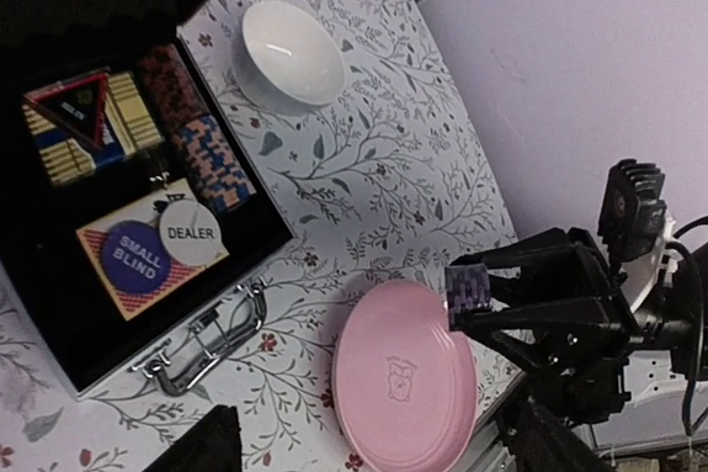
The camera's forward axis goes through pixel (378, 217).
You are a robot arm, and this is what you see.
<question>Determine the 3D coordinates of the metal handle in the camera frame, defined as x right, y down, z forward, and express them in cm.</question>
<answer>(-10.9, 9.1, 27.2)</answer>
